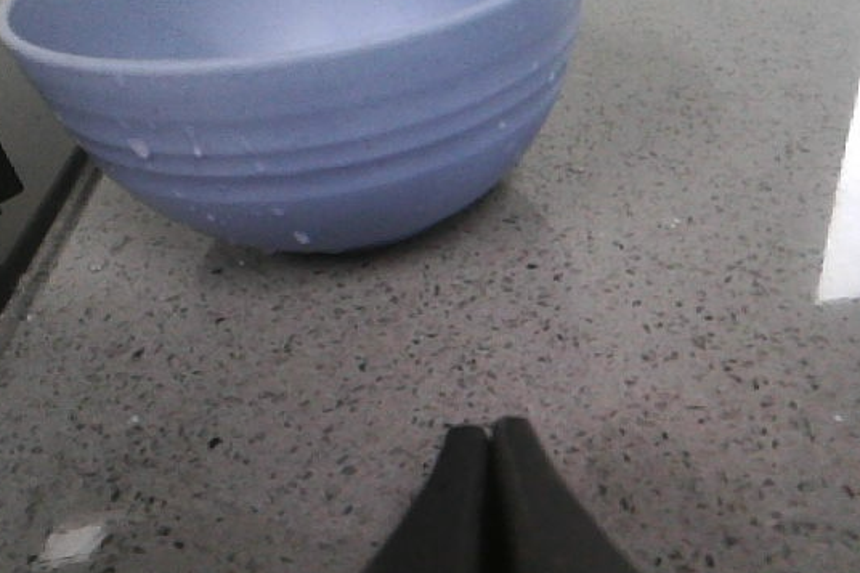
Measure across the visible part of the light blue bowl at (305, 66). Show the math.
Actual size ≈ 11.7 cm
Edge pixels: (28, 74), (563, 74)
Size in the image = 563 - 28 = 535 px
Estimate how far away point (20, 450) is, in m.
0.17
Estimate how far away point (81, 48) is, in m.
0.21
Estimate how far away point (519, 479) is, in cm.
9.4
